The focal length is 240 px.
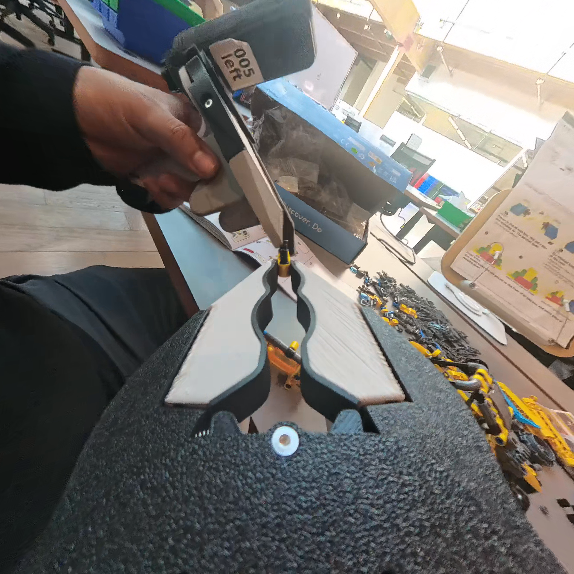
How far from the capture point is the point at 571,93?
4.319 meters

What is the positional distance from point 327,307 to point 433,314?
461mm

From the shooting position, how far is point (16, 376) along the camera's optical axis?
135mm

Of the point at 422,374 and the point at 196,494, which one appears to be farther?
the point at 422,374

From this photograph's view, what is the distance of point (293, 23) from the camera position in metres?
0.170

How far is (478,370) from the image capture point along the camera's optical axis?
0.223 metres

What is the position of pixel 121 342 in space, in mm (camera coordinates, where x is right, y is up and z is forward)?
(-197, -66, 288)

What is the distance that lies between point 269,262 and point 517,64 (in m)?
7.137

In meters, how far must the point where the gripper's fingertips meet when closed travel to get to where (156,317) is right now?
0.285

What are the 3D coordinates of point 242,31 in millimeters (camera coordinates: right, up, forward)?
(-33, 185, 175)

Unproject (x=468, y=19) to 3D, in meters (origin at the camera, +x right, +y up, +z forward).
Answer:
(3.413, 5.017, 4.518)

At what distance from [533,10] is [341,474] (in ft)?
24.152

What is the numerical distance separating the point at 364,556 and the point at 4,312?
22.8 centimetres

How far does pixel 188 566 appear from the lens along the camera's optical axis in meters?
0.037

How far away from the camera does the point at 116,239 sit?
1145 millimetres

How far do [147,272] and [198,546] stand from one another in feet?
1.480

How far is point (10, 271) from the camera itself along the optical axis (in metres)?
0.830

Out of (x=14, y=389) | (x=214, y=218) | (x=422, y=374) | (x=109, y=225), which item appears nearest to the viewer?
(x=422, y=374)

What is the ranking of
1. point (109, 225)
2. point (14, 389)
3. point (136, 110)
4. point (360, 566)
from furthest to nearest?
point (109, 225) → point (136, 110) → point (14, 389) → point (360, 566)

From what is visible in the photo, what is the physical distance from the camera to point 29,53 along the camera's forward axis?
0.512ft

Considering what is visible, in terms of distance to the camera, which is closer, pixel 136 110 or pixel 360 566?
pixel 360 566

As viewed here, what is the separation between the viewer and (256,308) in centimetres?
9.6

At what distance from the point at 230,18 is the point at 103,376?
29.4cm

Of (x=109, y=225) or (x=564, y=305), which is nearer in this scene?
(x=564, y=305)

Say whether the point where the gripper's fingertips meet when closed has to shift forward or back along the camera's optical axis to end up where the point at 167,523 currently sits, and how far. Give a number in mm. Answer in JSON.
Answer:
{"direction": "back", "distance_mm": 112}

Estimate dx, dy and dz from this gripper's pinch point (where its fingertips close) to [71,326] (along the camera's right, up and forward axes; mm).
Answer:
(-215, -53, 88)

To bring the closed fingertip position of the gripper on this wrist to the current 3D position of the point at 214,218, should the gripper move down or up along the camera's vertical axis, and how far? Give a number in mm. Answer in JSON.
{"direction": "up", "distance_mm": 82}
